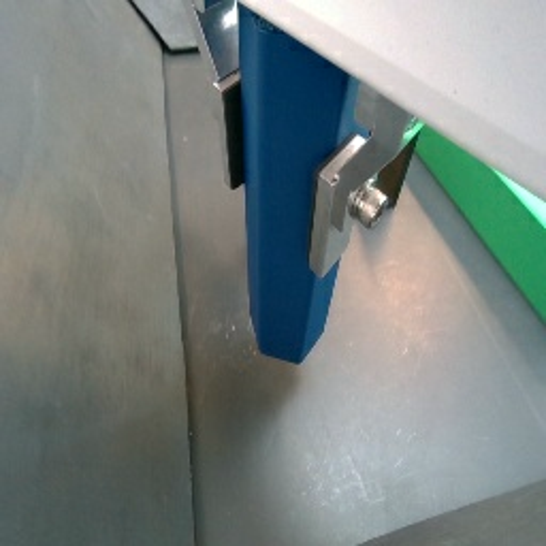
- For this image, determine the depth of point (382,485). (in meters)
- 0.216 m.
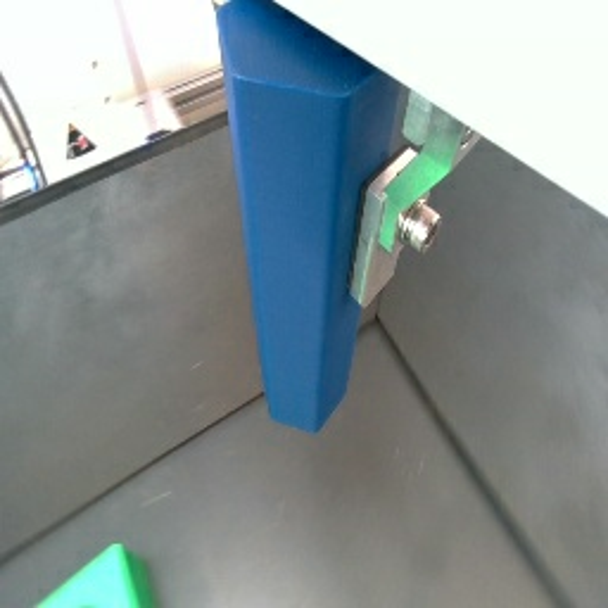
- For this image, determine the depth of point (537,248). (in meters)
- 0.339 m.
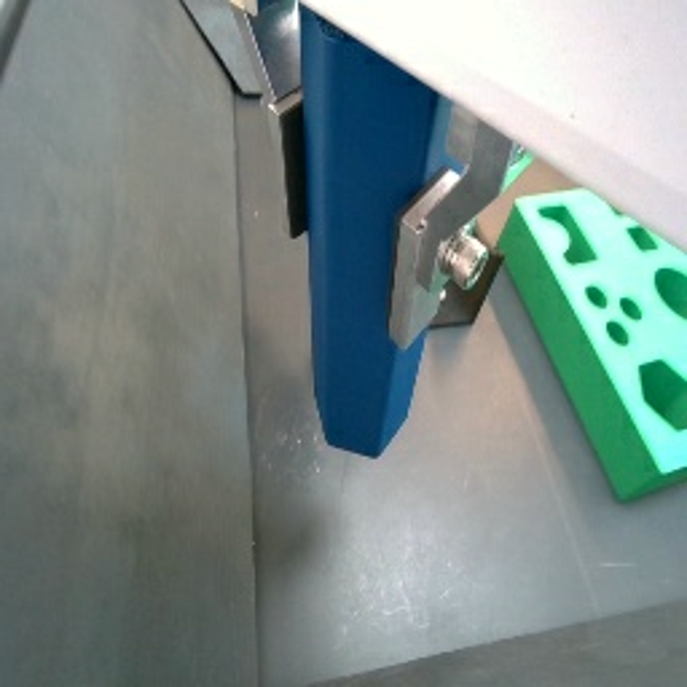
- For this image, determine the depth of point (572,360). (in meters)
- 0.380 m.
